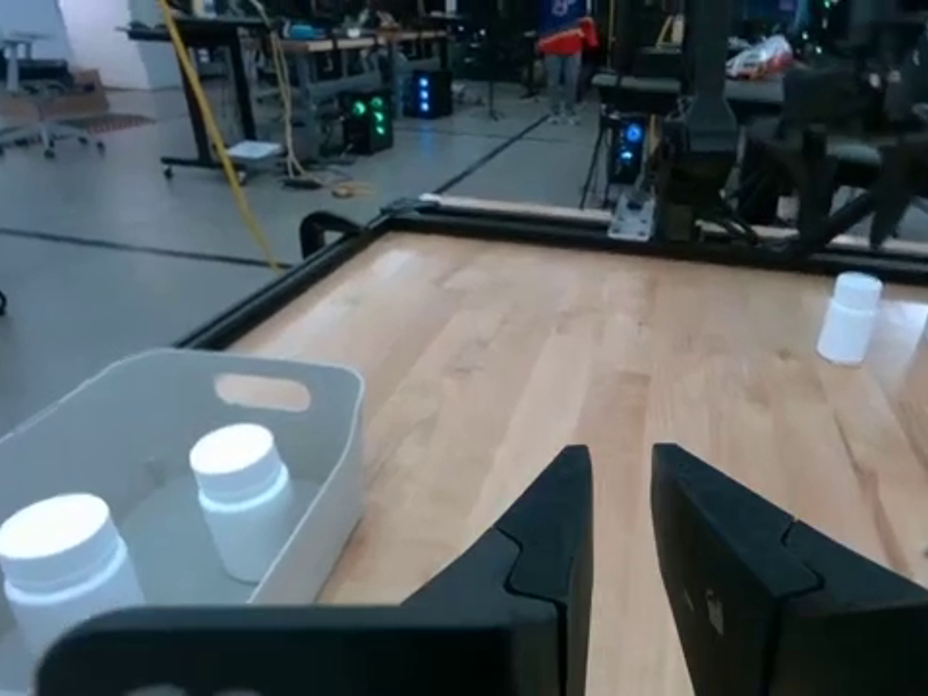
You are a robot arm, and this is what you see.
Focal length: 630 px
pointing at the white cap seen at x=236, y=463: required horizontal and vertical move 16 centimetres to the left, 9 centimetres down
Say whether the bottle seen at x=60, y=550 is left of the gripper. yes
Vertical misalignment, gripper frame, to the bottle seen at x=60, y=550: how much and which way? 9 centimetres down
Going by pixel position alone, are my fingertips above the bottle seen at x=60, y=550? yes
